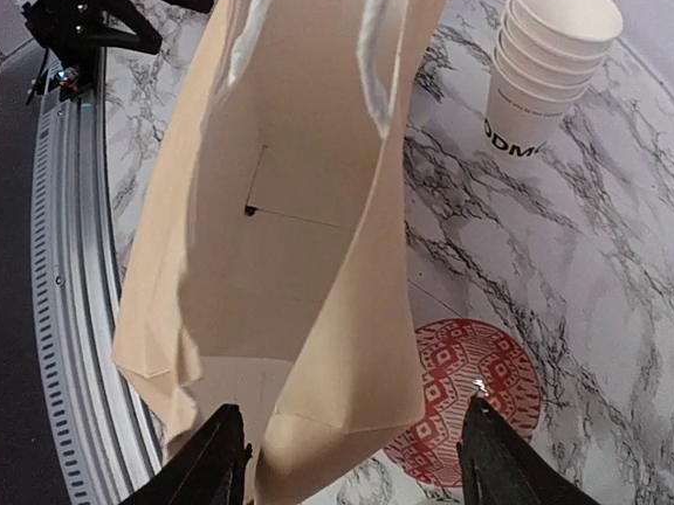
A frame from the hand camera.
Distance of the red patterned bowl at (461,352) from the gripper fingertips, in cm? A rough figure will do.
Looks like 19 centimeters.
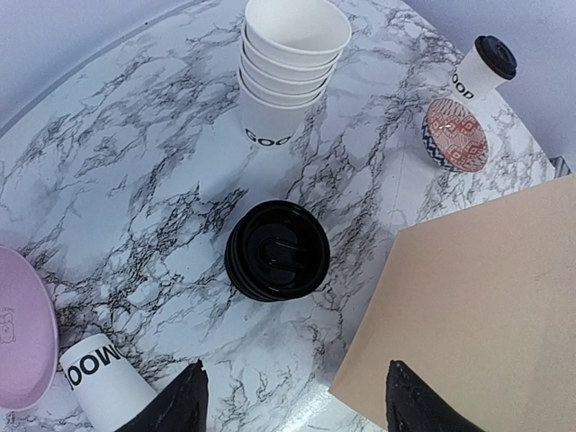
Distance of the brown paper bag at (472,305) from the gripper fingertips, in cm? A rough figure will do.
Looks like 16 centimeters.
